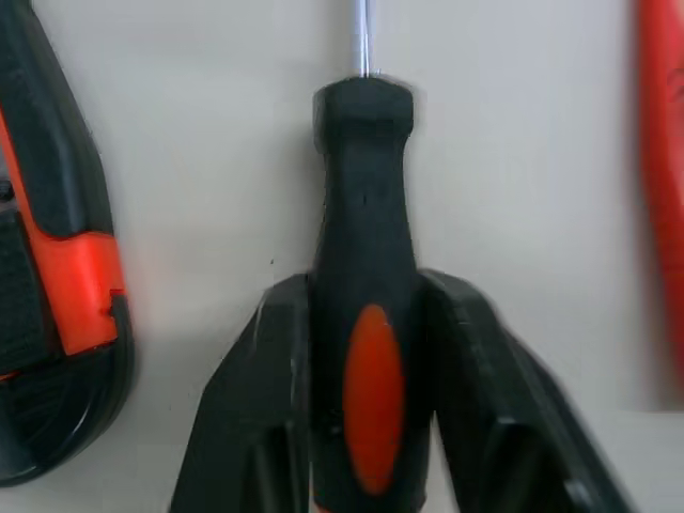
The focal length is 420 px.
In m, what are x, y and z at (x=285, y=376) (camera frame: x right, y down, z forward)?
(-0.008, 0.018, 0.062)

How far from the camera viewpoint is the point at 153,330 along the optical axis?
0.337 ft

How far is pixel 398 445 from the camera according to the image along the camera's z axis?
0.076 metres

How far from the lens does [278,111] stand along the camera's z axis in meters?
0.105

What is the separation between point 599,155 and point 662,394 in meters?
0.064

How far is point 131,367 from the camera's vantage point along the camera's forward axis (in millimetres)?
97

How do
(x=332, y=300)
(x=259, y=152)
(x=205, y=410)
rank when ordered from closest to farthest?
(x=205, y=410) → (x=332, y=300) → (x=259, y=152)

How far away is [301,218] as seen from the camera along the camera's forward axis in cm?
10.4

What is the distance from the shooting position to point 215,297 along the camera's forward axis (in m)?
0.103

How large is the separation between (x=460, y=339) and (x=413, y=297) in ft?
0.052

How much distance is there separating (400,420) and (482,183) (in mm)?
62

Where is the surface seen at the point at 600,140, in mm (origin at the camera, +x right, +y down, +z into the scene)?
(68, -30, 109)

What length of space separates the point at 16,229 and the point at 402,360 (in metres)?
0.089

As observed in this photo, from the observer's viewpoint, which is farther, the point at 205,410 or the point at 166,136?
the point at 166,136

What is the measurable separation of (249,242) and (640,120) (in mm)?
107

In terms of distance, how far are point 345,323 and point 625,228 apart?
0.266 ft

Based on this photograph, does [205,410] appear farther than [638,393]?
No

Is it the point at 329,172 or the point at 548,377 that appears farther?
the point at 329,172

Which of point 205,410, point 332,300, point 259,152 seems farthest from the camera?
point 259,152

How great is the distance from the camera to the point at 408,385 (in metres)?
0.078

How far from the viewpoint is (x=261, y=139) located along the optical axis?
0.345 feet

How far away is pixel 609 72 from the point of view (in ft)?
0.358

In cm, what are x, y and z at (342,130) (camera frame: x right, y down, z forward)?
(0.0, -2.7, 8.9)
